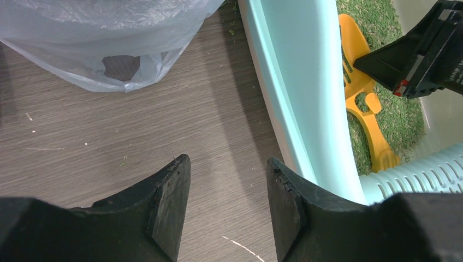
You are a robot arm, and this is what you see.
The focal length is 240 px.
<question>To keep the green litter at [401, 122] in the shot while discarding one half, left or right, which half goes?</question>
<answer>left</answer>
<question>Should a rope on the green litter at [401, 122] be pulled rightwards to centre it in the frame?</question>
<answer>no</answer>
